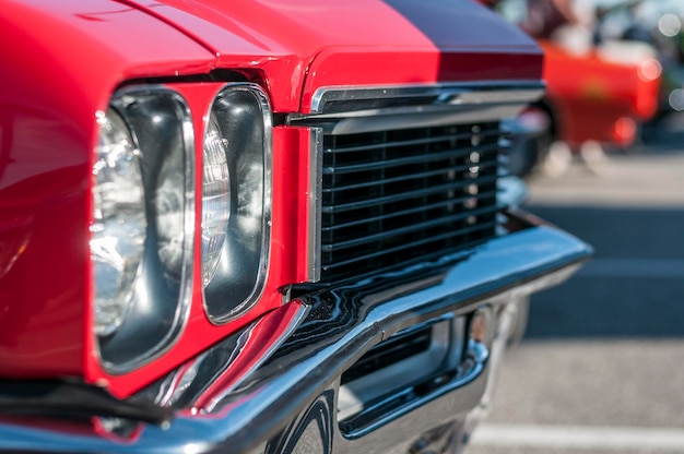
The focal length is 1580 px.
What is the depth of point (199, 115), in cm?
106.6
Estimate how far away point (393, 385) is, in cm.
133.9
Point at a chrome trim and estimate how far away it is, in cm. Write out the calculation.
Pixel: (186, 242)
Edge pixels: (153, 360), (179, 94)
Apparent size = √((179 - 153)² + (360 - 94)²) = 267 px
Physical size ≈ 17.9 cm
Distance = focal length · physical size / apparent size = 1580 · 17.9 / 267 = 105.9 cm
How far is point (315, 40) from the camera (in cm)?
122.2
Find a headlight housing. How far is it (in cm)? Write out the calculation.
Pixel: (141, 225)
Edge pixels: (134, 367), (150, 87)
Apparent size = √((150 - 134)² + (367 - 87)²) = 280 px
Physical size ≈ 18.5 cm
Distance = focal length · physical size / apparent size = 1580 · 18.5 / 280 = 104.4 cm
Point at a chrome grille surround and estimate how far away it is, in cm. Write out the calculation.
Pixel: (404, 172)
Edge pixels: (308, 242), (535, 81)
Apparent size = √((535 - 308)² + (242 - 81)²) = 278 px
Physical size ≈ 24.0 cm
Distance = focal length · physical size / apparent size = 1580 · 24.0 / 278 = 136.4 cm
